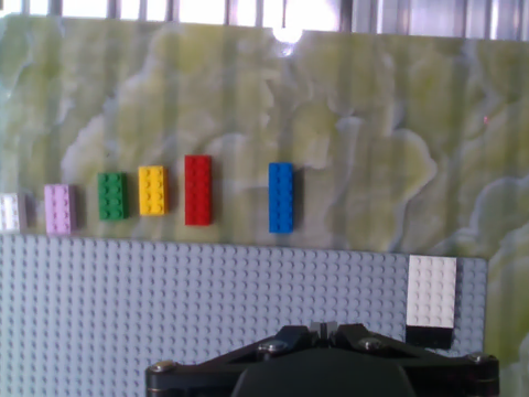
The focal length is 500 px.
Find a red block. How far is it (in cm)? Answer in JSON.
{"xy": [197, 163], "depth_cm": 33.4}
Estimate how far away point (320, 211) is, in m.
0.348
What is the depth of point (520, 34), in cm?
34.8
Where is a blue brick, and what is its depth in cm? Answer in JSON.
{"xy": [280, 169], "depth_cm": 33.6}
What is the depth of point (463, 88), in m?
0.347
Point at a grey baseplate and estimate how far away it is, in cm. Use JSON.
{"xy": [99, 307], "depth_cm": 34.4}
